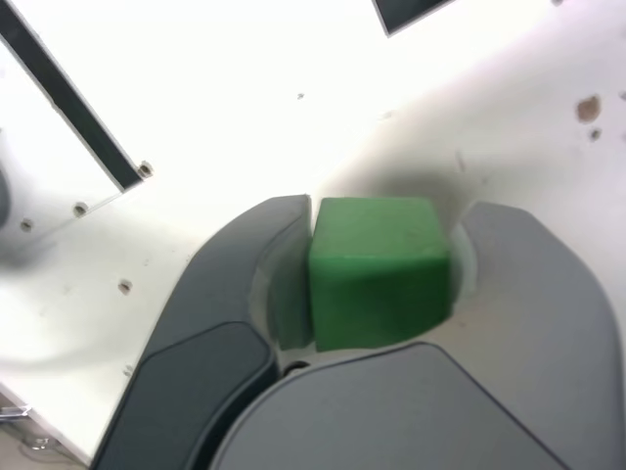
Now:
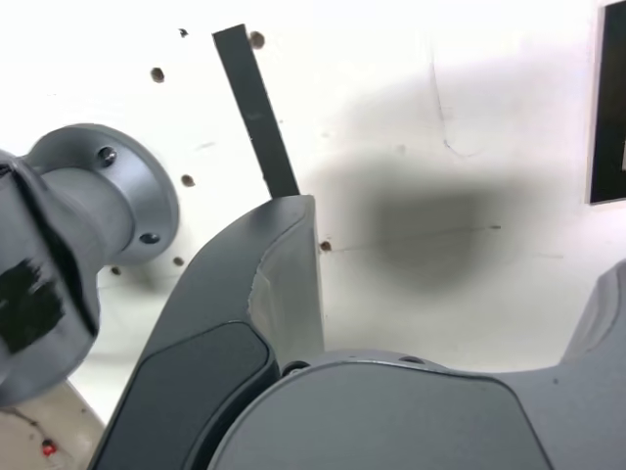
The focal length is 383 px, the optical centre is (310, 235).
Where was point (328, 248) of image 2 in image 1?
[148, 172]
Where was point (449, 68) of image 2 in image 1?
out of view
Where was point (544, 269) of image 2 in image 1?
[378, 136]
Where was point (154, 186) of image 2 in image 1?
out of view
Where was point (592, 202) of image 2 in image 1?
[388, 31]
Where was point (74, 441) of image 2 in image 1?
out of view
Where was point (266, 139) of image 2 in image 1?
[34, 60]
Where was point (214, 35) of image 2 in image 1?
out of view
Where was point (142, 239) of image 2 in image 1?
out of view
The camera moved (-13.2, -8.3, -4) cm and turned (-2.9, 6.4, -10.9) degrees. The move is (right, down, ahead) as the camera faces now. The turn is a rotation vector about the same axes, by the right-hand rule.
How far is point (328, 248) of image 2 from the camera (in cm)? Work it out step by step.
Match in image 1: (148, 172)
Lens distortion: small
Without the rotation = (148, 172) rotated by (2.9, -6.4, 10.9) degrees = (111, 112)
Disparity in x = 111 - 328 = -217 px
Pixels from centre = 111 - 310 = -199 px
Depth = (focal length · move right - pixels from centre · move ahead) / disparity = (383 · (-13.2) - (-199) · (-4)) / (-217) = (-5055.6 - 796) / (-217) = -5851.6 / (-217) = 27.0 cm
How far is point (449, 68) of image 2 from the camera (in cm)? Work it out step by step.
Match in image 1: out of view, so can't triangulate
Depth by eye ≈ 20.1 cm
